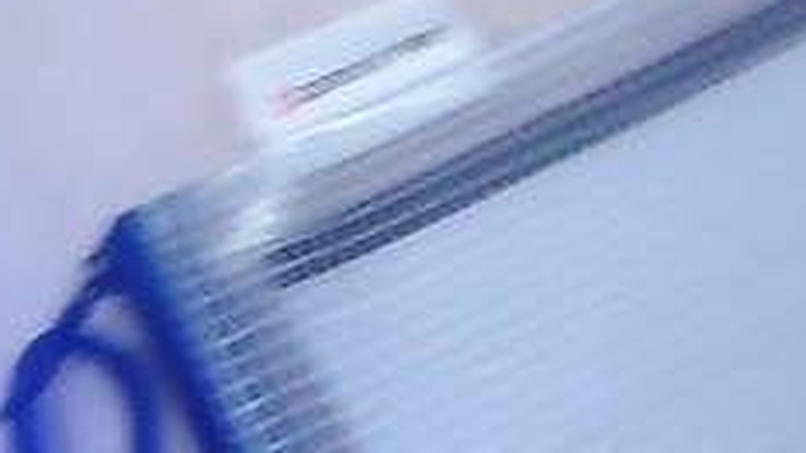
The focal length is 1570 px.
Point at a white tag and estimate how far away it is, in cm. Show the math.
Pixel: (409, 43)
Edge pixels: (242, 125), (476, 29)
Apparent size = sqrt((476 - 242)^2 + (125 - 29)^2) = 253 px
True size: about 4.2 cm
Distance from the camera = focal length * true size / apparent size = 1570 * 4.2 / 253 = 26.1 cm
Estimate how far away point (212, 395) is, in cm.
23.4
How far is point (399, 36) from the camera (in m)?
0.265
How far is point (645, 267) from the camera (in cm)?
24.1
